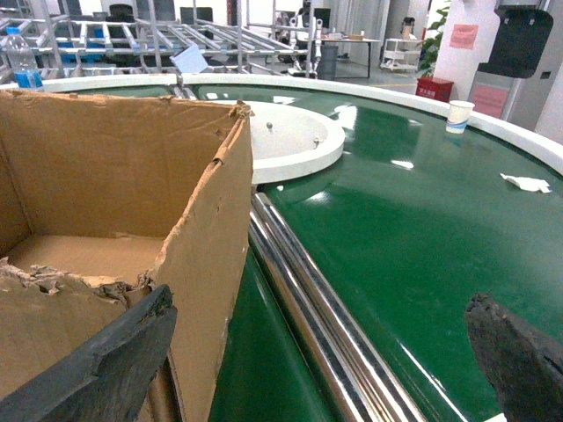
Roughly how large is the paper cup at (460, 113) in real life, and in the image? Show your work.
Physical size ≈ 9.9 cm
Endpoints: (457, 133), (462, 101)
Size in the image = √((462 − 457)² + (133 − 101)²) = 32 px
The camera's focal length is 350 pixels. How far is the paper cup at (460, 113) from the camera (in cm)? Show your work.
Depth = focal length × physical size / size in the image = 350 × 9.9 / 32 = 108.3 cm
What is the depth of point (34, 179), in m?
0.45
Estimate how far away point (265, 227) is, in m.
0.56
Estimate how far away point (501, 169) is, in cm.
86.9
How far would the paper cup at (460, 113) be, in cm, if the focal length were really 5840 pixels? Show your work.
Depth = focal length × physical size / size in the image = 5840 × 9.9 / 32 = 1806.8 cm
